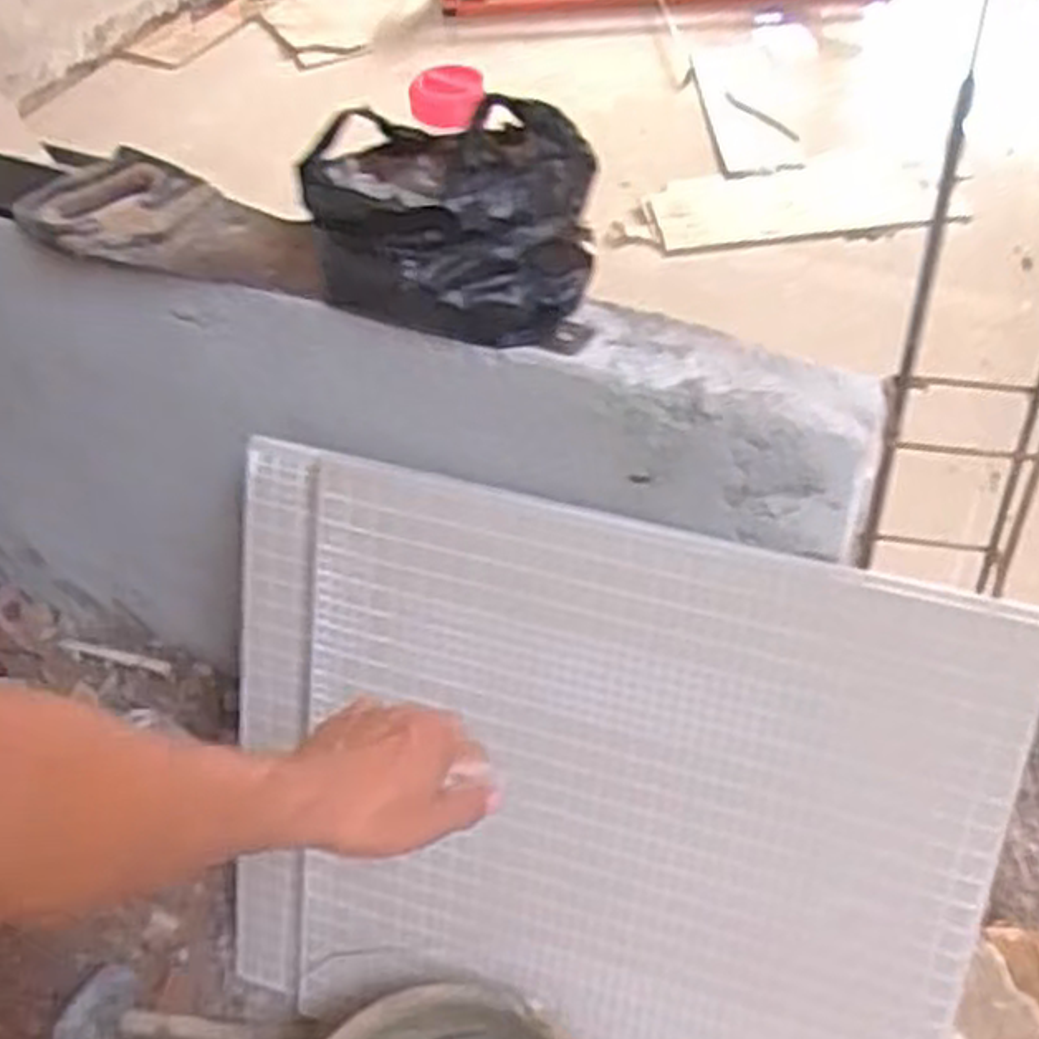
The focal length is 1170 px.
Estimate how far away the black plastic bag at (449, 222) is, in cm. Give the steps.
Edges: (298, 178), (596, 178)
True span ≈ 23.2 cm
Span in pixels = 596 - 298 = 298 px
Depth = focal length * true span / span in pixels = 1170 * 23.2 / 298 = 91.1 cm
